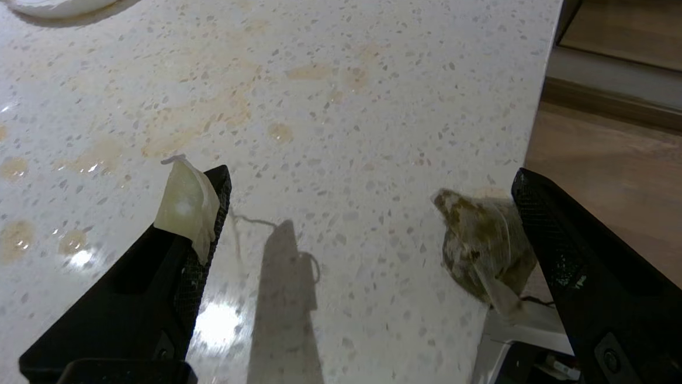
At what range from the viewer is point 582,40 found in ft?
4.247

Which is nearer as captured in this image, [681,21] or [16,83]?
[16,83]

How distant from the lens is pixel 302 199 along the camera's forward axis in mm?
156

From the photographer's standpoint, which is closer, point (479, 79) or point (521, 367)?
point (479, 79)

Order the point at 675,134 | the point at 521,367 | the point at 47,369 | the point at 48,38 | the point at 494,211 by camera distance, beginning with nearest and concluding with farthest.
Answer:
1. the point at 47,369
2. the point at 494,211
3. the point at 48,38
4. the point at 521,367
5. the point at 675,134

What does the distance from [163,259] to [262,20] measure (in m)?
0.158

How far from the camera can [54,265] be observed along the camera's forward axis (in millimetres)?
149

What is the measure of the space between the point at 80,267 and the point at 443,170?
0.150 meters

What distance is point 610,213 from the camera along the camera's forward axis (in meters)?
1.005

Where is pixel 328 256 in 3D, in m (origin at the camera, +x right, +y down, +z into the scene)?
(-0.005, 0.025, 0.145)

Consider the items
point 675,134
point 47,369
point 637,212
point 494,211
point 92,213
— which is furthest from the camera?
point 675,134

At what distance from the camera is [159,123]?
0.177m

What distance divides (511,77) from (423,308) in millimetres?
116

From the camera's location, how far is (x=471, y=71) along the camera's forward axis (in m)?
0.181

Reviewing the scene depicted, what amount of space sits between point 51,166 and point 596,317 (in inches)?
8.21

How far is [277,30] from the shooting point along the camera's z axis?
0.653ft

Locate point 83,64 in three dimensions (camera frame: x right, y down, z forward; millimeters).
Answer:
(-132, -66, 196)

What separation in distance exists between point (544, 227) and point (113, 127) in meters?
0.182

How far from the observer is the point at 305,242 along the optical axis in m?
0.148

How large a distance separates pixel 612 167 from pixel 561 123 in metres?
0.185

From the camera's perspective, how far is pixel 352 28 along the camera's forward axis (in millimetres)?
197

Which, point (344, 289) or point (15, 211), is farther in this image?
point (15, 211)

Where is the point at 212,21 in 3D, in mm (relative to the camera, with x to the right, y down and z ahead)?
(-69, -91, 204)
